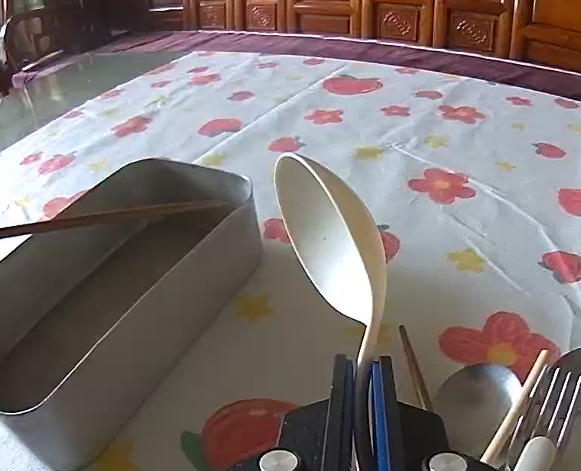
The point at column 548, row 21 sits 1005 mm from the camera.
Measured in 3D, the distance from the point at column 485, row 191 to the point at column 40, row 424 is 356 mm.
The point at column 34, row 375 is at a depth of 256 mm.
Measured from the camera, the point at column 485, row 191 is 368 mm away.
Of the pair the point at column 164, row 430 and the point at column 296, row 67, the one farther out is the point at column 296, row 67.
